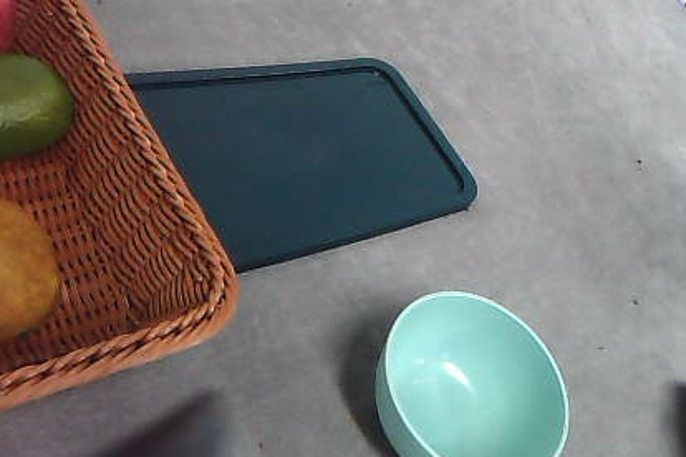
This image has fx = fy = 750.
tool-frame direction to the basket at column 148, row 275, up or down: down
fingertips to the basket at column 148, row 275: 326 mm
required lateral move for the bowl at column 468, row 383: right
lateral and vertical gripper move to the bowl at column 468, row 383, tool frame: right by 11 mm; down by 197 mm
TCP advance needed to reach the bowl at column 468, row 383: 319 mm
